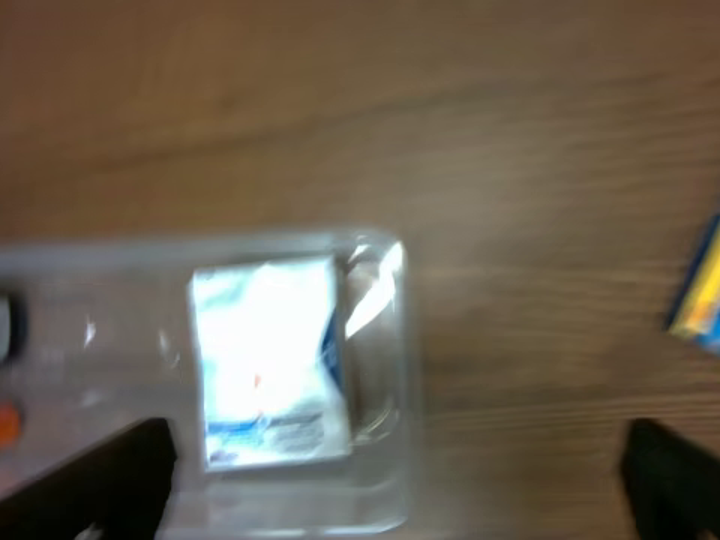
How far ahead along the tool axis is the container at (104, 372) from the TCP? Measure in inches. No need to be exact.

Roughly 7in ahead of the tips.

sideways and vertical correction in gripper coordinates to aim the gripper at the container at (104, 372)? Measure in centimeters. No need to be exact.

The gripper should go 19cm to the left and 12cm down.

